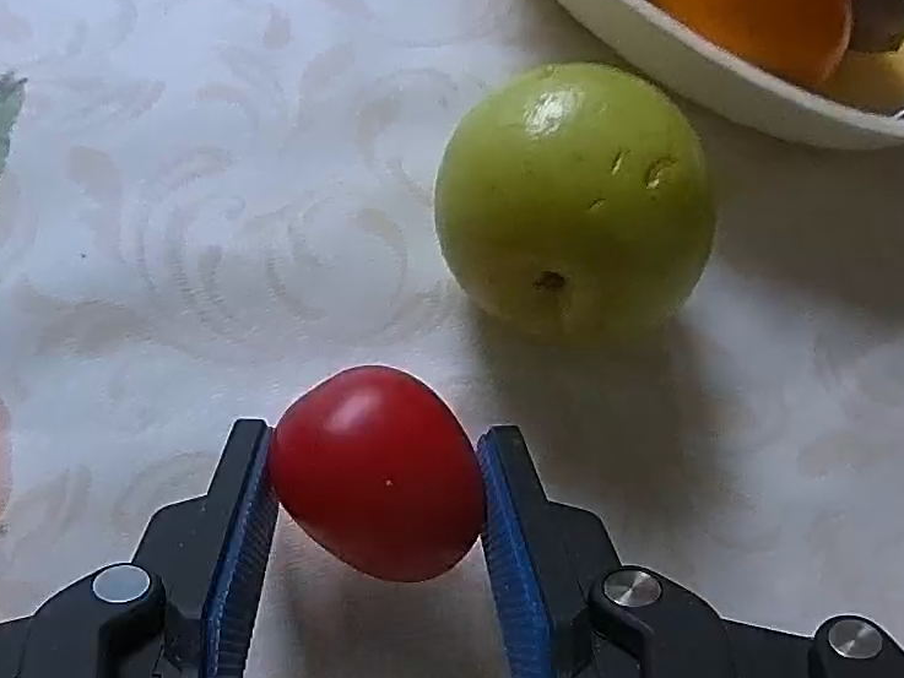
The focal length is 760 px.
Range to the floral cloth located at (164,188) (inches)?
6.4
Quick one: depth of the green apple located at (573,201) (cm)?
11.9
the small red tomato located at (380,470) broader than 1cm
Yes
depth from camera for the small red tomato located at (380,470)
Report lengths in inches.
4.0
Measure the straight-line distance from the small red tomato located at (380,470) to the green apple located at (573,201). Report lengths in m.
0.052
